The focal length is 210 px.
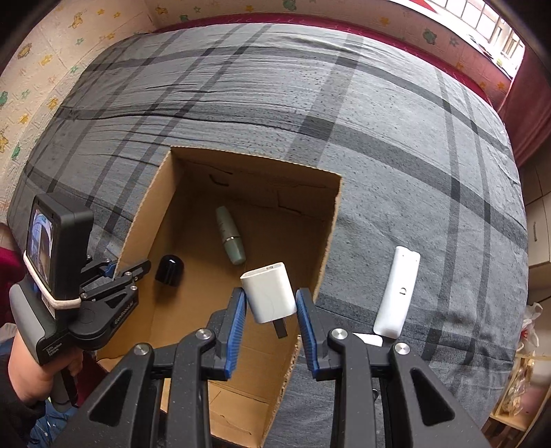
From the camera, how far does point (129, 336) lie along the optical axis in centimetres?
22.2

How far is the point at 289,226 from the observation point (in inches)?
11.89

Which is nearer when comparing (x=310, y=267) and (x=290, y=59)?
(x=310, y=267)

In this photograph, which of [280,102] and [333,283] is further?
[280,102]

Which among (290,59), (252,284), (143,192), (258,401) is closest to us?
(252,284)

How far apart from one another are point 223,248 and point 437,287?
0.343 m

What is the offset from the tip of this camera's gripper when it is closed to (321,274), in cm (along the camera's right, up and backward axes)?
(4.0, 0.7, -4.4)

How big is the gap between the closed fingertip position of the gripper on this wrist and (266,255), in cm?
16.5

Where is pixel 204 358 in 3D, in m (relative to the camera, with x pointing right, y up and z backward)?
(-0.026, -0.046, -0.069)

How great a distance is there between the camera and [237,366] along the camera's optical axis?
25.5cm

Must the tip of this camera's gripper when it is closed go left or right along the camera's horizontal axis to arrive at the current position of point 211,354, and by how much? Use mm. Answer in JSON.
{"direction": "left", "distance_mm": 25}

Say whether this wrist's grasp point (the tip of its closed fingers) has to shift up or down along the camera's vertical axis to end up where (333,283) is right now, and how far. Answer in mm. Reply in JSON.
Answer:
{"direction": "down", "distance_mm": 24}

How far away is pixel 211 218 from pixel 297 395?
29.0 cm

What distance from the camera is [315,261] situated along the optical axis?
0.938ft

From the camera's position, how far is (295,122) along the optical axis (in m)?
0.349

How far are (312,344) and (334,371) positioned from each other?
15 mm

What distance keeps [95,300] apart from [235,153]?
0.204m

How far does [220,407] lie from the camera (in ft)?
0.626

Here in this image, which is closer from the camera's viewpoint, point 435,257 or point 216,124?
point 435,257

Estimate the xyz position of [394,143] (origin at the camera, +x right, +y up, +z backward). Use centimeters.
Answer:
(23.3, 18.2, -32.7)

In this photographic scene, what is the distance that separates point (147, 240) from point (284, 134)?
0.280 m

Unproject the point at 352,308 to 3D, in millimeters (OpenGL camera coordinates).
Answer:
(110, -95, -265)

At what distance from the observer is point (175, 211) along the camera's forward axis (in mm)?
280

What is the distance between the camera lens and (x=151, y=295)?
0.881 ft

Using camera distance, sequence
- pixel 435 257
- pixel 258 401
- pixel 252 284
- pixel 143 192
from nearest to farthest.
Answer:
pixel 252 284 → pixel 258 401 → pixel 435 257 → pixel 143 192

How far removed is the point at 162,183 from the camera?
0.763ft

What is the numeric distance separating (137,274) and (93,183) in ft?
1.184
